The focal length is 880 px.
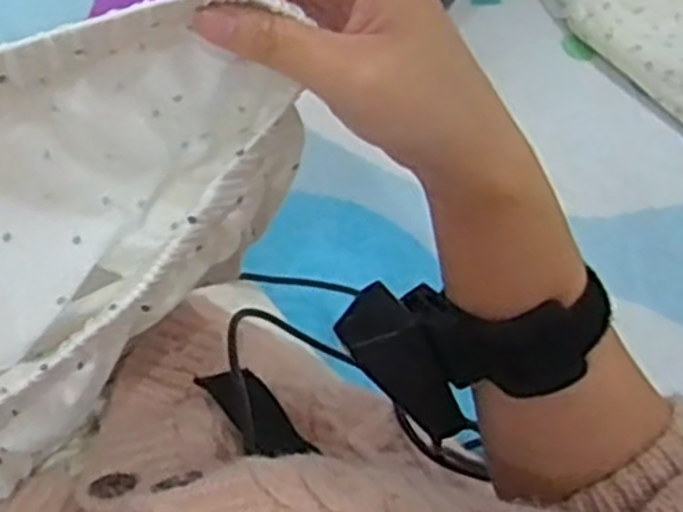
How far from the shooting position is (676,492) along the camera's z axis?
36.1cm

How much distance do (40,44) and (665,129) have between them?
0.614 meters

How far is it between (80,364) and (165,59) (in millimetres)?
128

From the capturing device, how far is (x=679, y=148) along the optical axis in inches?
29.39

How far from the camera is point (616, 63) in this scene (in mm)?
765

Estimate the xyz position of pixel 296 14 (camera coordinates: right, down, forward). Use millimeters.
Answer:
(-16, -82, 289)

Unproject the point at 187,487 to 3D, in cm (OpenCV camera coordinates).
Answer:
(-5.7, 8.1, 32.3)

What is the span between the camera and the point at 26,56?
0.817 feet

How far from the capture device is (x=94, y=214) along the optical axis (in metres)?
0.331

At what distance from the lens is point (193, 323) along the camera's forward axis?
52.0cm

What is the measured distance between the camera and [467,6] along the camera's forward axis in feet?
2.648

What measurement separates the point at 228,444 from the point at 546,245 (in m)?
0.181

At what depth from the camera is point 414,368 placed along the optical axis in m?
0.376

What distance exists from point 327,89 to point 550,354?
0.143 m

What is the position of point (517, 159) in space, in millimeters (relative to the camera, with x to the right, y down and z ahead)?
(60, -36, 323)

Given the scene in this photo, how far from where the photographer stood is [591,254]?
70.1 centimetres
